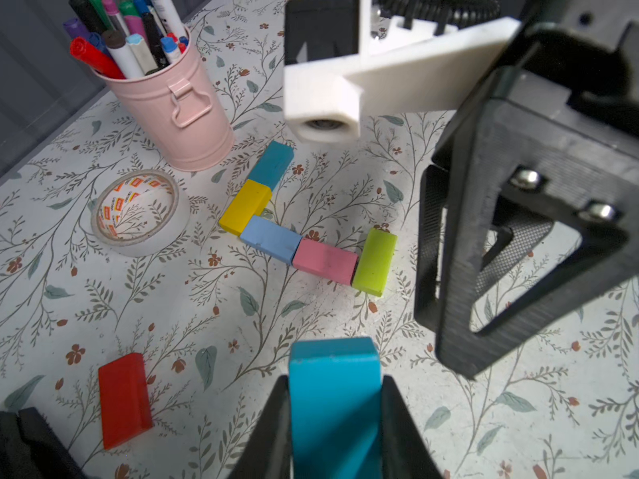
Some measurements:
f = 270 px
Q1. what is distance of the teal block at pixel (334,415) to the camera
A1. 8.5 centimeters from the camera.

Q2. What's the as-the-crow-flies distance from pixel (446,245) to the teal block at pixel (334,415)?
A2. My estimate is 6.4 centimeters.

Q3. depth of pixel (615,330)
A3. The depth is 23.0 centimeters.

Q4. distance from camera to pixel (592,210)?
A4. Close to 7.1 centimeters.

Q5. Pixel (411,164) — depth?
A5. Looks like 32.7 centimeters.

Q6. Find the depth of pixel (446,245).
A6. I'd say 9.2 centimeters.

